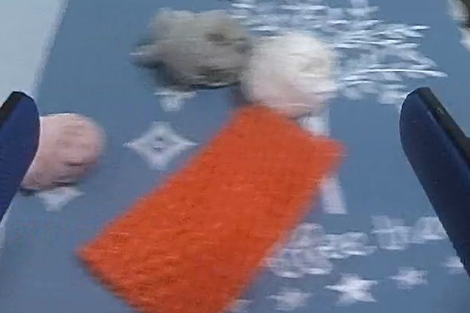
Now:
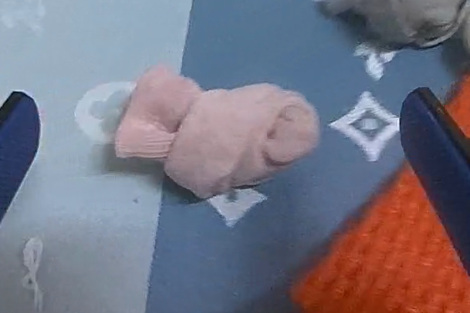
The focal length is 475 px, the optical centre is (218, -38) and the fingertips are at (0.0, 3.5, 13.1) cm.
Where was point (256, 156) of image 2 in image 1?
[55, 159]
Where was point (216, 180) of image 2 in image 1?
[31, 177]
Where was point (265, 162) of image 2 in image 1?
[63, 164]
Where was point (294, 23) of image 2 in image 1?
[115, 71]
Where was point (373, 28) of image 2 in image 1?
[172, 75]
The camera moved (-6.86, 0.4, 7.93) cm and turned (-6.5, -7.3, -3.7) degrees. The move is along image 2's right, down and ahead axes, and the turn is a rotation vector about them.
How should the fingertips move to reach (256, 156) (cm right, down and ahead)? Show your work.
Match in image 1: (55, 159)
Lens distortion: too large to triangulate
Depth: about 14.1 cm
Right of the camera: about 1.2 cm
Down from the camera: about 6.1 cm
Offset = (right, down, depth) - fingertips = (1.2, 6.1, 14.1) - (0.0, 3.5, 13.1) = (1.2, 2.6, 1.0) cm
If I closed now, would that point be between the fingertips? no
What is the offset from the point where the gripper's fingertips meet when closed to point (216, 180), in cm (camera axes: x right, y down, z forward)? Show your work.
Match in image 1: (31, 177)
Lens distortion: too large to triangulate
Depth: about 14.1 cm
Right of the camera: about -0.1 cm
Down from the camera: about 7.0 cm
Offset = (right, down, depth) - fingertips = (-0.1, 7.0, 14.1) - (0.0, 3.5, 13.1) = (-0.1, 3.5, 1.0) cm
If I closed now, would that point be between the fingertips? no
